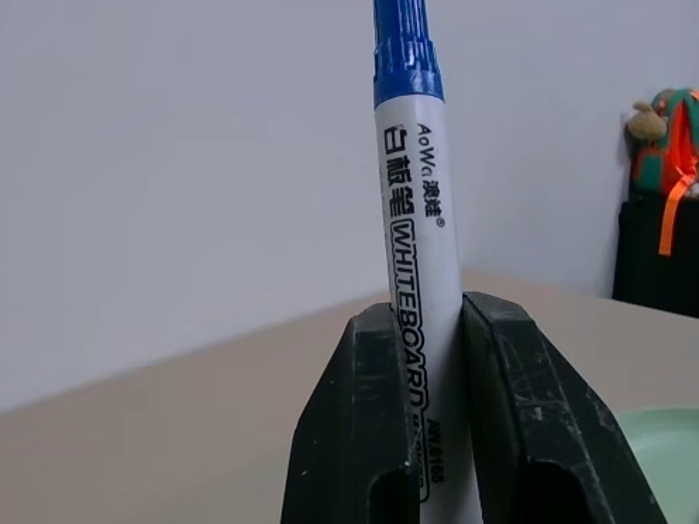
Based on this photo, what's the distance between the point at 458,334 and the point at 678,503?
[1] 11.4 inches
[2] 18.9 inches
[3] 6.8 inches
[1] 11.4 inches
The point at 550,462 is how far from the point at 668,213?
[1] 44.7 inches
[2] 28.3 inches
[1] 44.7 inches
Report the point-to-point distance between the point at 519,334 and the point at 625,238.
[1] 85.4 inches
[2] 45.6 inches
[2] 45.6 inches
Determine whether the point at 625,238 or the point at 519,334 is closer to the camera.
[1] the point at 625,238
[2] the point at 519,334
[2] the point at 519,334
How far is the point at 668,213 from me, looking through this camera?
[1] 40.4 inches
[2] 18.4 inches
[1] 40.4 inches
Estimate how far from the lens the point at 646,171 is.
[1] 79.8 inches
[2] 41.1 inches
[2] 41.1 inches
